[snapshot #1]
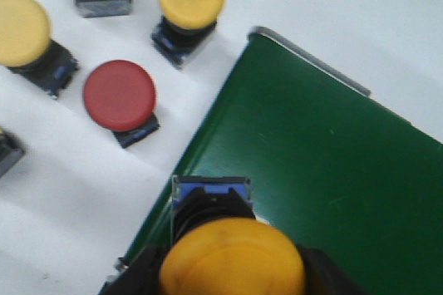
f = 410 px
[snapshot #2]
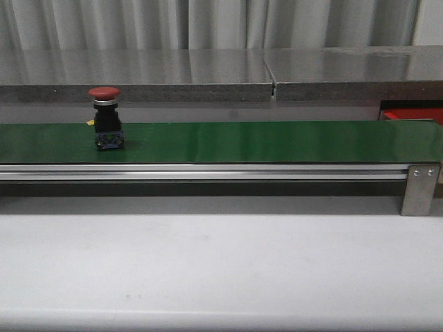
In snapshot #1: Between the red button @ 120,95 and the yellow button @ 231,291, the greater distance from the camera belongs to the red button.
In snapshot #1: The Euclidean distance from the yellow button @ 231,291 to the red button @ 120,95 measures 15 centimetres.
